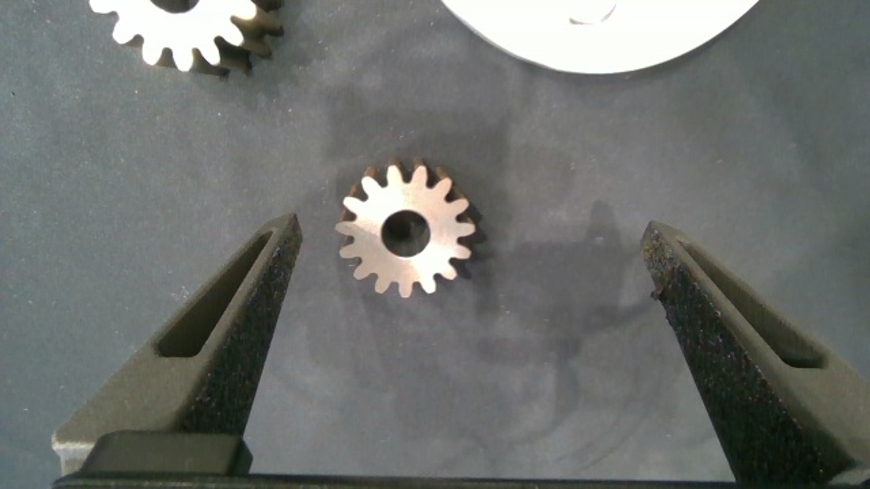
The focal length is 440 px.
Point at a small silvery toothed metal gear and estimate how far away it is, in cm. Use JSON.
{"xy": [405, 224], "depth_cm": 15.7}
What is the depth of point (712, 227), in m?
0.17
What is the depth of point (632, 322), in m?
0.18
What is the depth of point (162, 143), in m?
0.14
